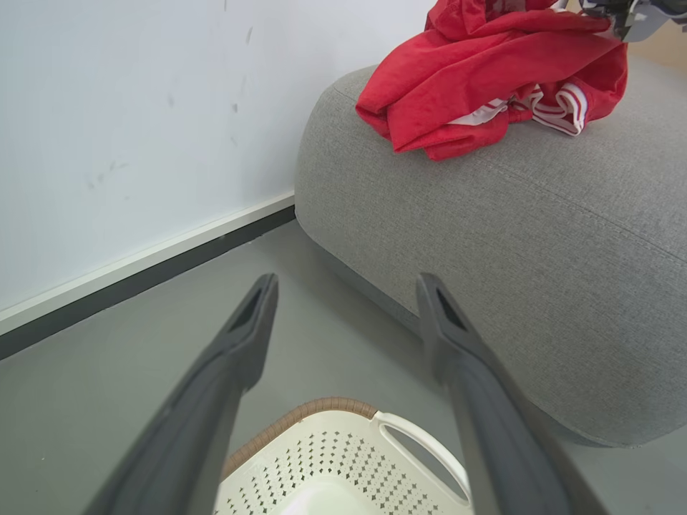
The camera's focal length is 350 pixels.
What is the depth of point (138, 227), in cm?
49.1
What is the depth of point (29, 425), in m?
0.39
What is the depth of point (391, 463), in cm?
34.3
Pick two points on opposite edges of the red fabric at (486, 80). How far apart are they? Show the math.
Physical size ≈ 24.6 cm
Endpoints: (369, 80), (625, 80)
Size in the image = 625 - 369 = 256 px
